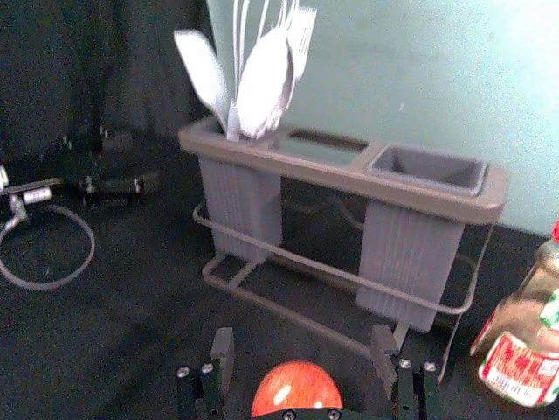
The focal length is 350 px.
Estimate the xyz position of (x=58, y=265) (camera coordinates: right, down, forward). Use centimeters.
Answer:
(-25.2, 6.2, 38.9)

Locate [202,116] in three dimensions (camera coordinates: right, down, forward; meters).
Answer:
(-0.200, -0.246, 0.899)

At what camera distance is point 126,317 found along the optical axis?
329 mm

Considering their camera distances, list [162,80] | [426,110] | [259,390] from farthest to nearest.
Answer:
[162,80] > [426,110] > [259,390]

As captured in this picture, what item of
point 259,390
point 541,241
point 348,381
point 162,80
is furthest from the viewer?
point 162,80

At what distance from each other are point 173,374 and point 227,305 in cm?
7.7

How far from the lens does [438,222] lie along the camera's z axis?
0.662 ft

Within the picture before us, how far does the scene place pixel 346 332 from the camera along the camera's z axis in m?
0.31

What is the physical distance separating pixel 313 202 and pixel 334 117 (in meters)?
0.40

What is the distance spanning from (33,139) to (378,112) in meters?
0.73

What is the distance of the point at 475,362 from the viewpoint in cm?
25.9

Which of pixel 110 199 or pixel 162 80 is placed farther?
pixel 162 80

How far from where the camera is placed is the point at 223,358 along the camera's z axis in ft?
0.47

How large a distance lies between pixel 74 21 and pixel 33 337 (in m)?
0.64

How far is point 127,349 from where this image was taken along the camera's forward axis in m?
0.30

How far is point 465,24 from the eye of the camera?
0.59m

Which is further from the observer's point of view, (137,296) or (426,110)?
(426,110)

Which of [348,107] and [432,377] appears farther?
[348,107]

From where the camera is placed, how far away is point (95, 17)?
2.327 ft

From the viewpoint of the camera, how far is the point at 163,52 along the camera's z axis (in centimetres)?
82.0

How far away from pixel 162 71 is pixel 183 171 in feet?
1.35

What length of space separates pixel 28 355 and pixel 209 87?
0.28m

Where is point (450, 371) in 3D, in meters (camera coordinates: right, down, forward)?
(0.138, 0.129, 0.275)
